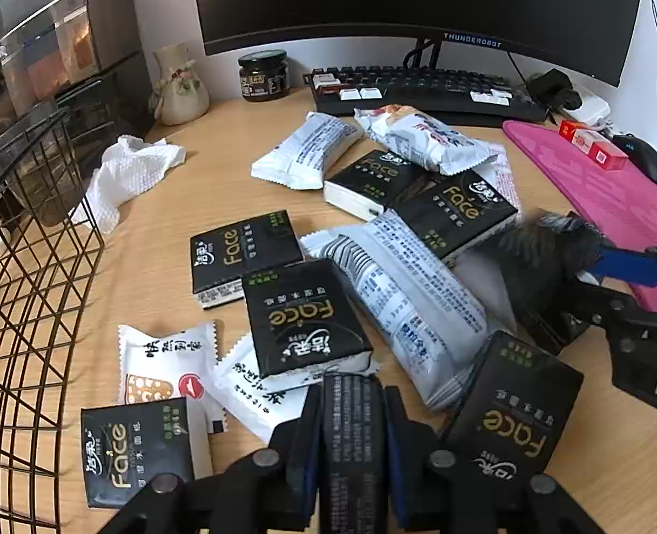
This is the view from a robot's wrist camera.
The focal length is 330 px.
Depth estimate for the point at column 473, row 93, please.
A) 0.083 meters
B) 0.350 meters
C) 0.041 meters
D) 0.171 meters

B

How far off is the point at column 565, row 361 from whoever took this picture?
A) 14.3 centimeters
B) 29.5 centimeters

A

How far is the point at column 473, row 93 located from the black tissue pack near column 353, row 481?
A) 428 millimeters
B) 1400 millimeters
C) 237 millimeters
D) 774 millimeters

A

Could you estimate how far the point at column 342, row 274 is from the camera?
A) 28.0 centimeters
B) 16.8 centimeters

B

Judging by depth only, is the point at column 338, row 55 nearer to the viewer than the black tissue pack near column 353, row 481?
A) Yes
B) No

B

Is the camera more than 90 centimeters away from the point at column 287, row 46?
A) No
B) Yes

A

